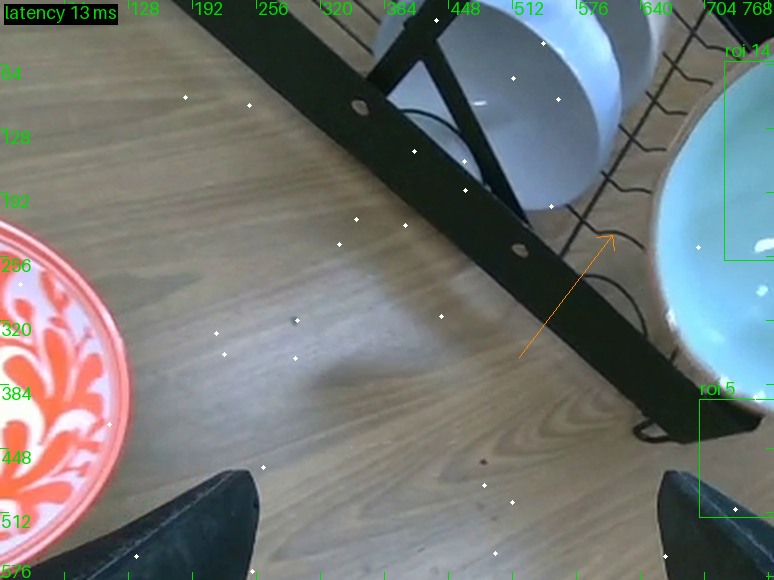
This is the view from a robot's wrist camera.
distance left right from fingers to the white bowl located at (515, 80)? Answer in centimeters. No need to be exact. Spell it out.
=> Right: two centimetres
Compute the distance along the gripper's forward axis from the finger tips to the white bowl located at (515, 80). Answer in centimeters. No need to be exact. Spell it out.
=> Twenty-three centimetres
